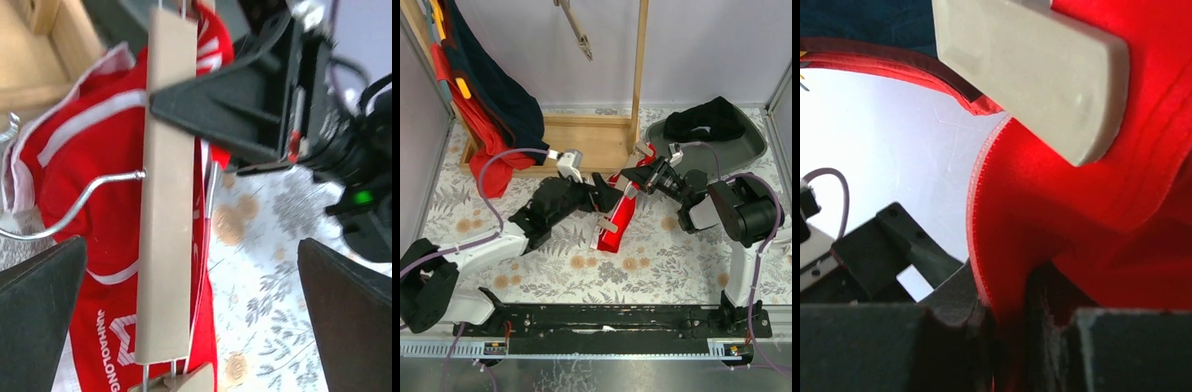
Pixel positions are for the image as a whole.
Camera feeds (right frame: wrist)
whats closer to the camera the spot at pixel <973, 138> or the clip at <1032, 74> The clip at <1032, 74>.
Tell me how far into the scene the spot at pixel <1098, 148> sits, measured from the camera. In cm, please. About 7.1 centimetres.
What's the distance to the spot at pixel <854, 39> from the camera position, in cm? About 45.1 centimetres.
What's the length of the vector from the clip at <1032, 74> to the spot at pixel <854, 39>, in cm? About 45.1 centimetres.
is the spot at pixel <1145, 212> nearer to camera compared to the spot at pixel <837, 263> Yep.
In this picture, how far from the camera is the spot at pixel <943, 270>, in cm? About 25.2 centimetres.
Tell me the distance from the viewpoint to the spot at pixel <1106, 187>. In cm, please. About 8.0 centimetres.
